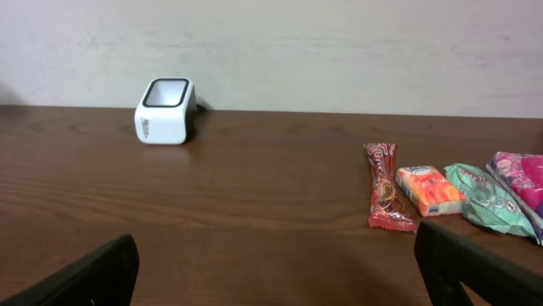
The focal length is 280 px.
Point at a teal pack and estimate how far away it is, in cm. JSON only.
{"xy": [490, 209], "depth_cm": 30.2}
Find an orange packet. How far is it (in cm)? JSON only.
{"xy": [436, 198], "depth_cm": 32.9}
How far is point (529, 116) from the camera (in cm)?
57.6
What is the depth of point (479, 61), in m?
0.528
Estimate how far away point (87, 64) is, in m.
0.592
